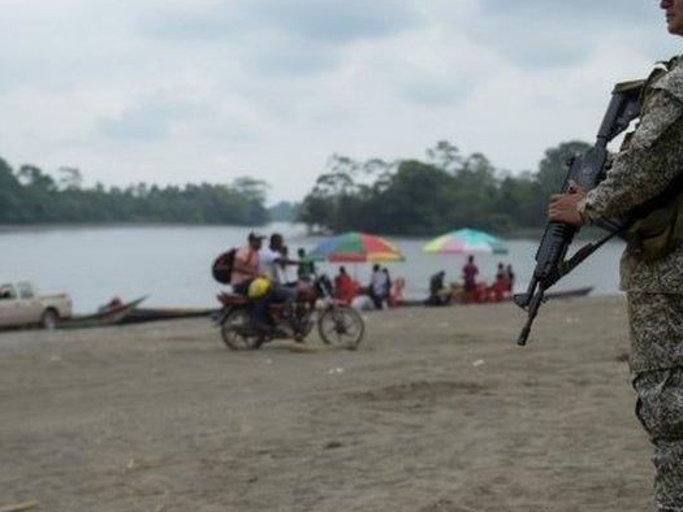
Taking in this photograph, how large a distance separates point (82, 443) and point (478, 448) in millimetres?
3342

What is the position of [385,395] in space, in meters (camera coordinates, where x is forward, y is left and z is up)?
(9.41, -0.40, -1.27)

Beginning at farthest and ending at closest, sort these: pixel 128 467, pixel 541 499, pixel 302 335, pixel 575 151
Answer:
1. pixel 302 335
2. pixel 128 467
3. pixel 541 499
4. pixel 575 151

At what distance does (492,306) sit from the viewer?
2787 cm

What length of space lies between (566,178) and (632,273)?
0.44m

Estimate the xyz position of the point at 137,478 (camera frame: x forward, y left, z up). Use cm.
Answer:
(668, 132, -144)

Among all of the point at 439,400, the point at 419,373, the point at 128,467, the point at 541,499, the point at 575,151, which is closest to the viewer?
the point at 575,151

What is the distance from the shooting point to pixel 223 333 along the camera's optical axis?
54.3 feet

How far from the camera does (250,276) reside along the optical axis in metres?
16.7

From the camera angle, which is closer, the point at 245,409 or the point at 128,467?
the point at 128,467

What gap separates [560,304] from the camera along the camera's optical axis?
25889 millimetres

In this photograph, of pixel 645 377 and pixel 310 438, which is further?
pixel 310 438

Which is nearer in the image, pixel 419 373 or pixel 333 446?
pixel 333 446

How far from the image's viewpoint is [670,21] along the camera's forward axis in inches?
141

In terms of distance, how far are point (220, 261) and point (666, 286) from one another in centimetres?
1336

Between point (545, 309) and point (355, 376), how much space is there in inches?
508

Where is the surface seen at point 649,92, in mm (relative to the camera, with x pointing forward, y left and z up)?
(3446, -1024, 542)

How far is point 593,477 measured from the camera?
5.53 metres

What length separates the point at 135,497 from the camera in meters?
6.18

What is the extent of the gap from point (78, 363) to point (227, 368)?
348 centimetres

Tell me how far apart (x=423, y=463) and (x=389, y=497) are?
838mm

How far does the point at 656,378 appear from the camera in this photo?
11.2 ft

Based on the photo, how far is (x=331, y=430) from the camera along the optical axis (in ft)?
25.4
